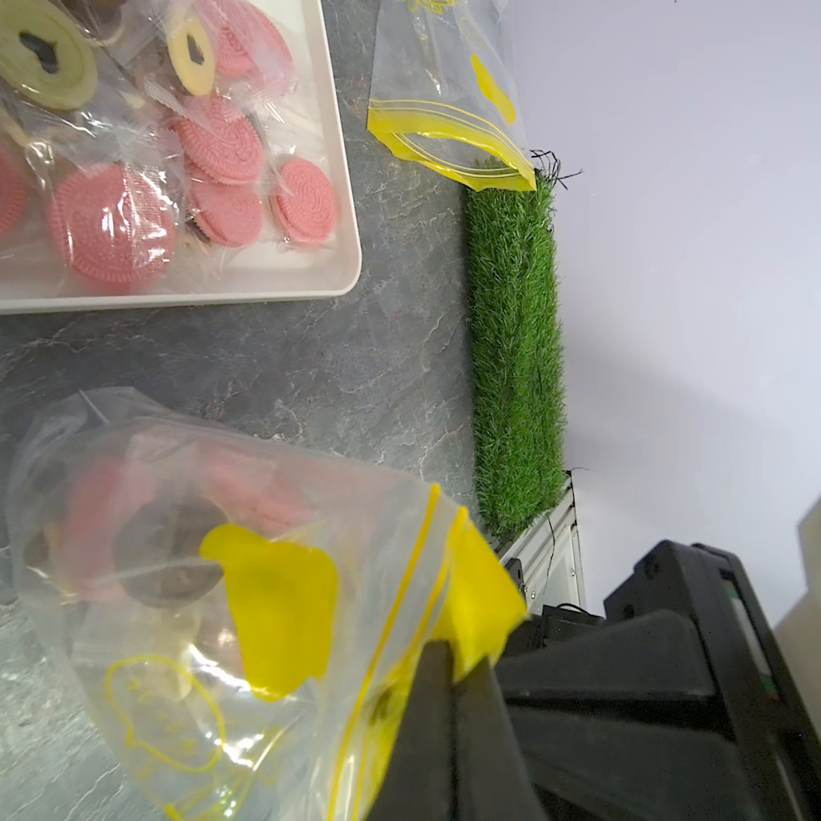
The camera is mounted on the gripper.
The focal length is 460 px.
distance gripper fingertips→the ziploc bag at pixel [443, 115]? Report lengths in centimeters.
36.9 cm
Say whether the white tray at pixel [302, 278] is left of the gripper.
Yes
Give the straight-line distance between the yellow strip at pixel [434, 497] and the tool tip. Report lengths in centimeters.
3.2 cm
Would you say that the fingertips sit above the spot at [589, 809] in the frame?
Yes
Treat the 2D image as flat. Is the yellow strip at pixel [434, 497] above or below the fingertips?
Above
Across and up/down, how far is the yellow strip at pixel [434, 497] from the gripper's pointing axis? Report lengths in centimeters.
0.2 cm left, 2.6 cm up
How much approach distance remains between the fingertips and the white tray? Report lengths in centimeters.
22.4 cm
